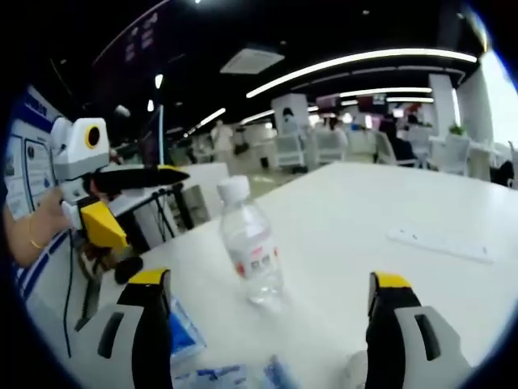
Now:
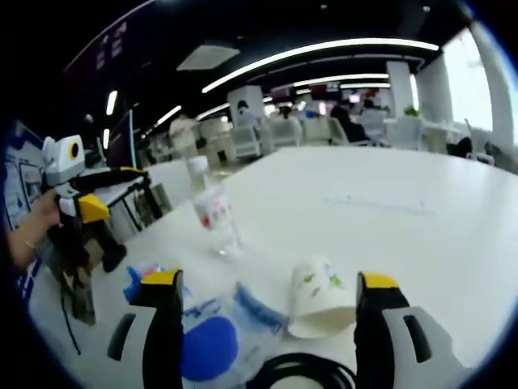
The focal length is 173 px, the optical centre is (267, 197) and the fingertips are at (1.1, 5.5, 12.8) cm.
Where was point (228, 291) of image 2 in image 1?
[259, 361]
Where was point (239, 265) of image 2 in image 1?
[275, 324]
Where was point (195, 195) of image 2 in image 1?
[228, 233]
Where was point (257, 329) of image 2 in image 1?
out of view
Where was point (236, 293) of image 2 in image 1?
[269, 367]
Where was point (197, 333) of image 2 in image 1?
out of view
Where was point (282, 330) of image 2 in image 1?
out of view
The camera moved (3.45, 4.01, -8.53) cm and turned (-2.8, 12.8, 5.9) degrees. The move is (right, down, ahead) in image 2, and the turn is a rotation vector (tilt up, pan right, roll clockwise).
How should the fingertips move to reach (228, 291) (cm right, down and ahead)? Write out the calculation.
Match in image 1: (259, 361)
Lens distortion: too large to triangulate
Depth by eye ≈ 22.3 cm
Right of the camera ≈ -5.7 cm
Down from the camera ≈ 13.8 cm
From the fingertips = (right, down, depth) − fingertips = (-5.7, 13.8, 22.3) − (1.1, 5.5, 12.8) = (-6.8, 8.3, 9.5) cm
Between the fingers? no
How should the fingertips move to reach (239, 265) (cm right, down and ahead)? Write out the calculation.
Match in image 1: (275, 324)
Lens distortion: too large to triangulate
Depth by eye ≈ 27.1 cm
Right of the camera ≈ -4.7 cm
Down from the camera ≈ 11.4 cm
From the fingertips = (right, down, depth) − fingertips = (-4.7, 11.4, 27.1) − (1.1, 5.5, 12.8) = (-5.8, 5.9, 14.3) cm
Between the fingers? no
